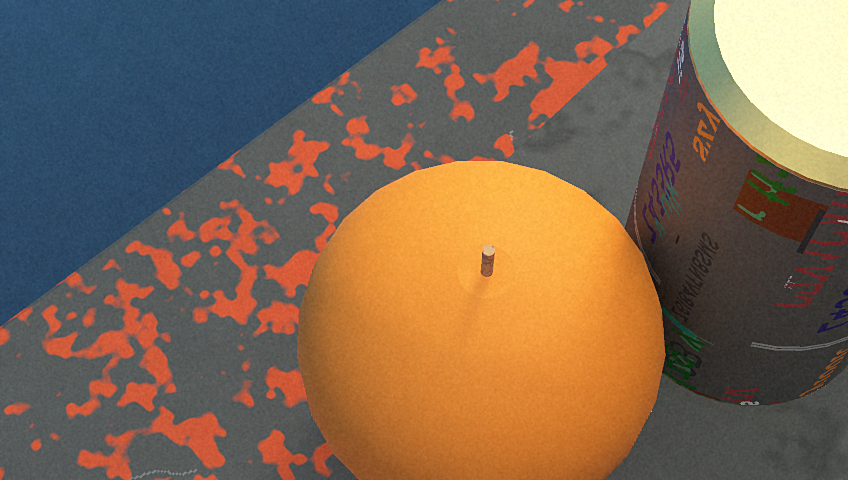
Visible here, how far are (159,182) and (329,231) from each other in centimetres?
68.2

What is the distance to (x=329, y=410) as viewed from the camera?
0.991 feet

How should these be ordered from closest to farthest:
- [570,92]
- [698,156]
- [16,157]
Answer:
[698,156]
[570,92]
[16,157]

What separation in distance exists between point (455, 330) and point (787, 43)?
0.279ft

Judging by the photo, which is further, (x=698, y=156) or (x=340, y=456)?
(x=340, y=456)

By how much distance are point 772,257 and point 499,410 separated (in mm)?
62

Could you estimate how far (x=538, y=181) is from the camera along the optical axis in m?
0.31

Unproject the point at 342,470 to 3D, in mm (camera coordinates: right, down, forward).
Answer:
(-20, 57, 351)

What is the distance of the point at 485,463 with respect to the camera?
0.29 meters

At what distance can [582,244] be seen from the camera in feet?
0.97

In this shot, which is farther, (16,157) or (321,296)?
(16,157)

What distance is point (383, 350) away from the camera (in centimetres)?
28.8

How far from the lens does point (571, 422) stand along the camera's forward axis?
28.9cm

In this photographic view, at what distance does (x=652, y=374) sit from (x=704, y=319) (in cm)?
2.3

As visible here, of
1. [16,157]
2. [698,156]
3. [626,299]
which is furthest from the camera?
[16,157]

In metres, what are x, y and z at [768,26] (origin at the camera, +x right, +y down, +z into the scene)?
(0.064, -0.039, 0.261)

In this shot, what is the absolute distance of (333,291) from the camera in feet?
0.99

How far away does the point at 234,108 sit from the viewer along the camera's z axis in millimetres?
1040

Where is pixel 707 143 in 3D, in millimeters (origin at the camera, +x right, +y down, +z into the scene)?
(54, -18, 268)

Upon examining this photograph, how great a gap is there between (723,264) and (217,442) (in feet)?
0.45

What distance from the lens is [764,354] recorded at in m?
0.32

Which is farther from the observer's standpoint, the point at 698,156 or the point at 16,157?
the point at 16,157

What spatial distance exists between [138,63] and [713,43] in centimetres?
69.9
